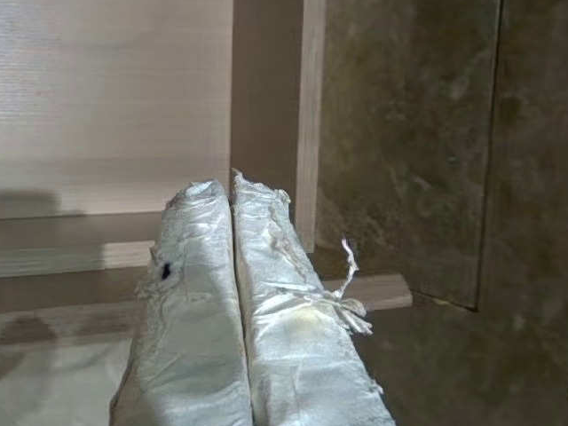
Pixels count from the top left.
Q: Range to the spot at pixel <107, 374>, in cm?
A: 72.8 cm.
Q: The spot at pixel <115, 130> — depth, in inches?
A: Roughly 17.1 in from the viewpoint.
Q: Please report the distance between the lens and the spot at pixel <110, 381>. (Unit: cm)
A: About 73.0 cm.
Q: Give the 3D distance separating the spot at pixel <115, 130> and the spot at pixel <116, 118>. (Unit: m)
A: About 0.009 m, straight-line.
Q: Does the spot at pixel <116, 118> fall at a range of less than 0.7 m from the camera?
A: Yep
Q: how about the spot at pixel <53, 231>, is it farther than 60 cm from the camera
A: Nope
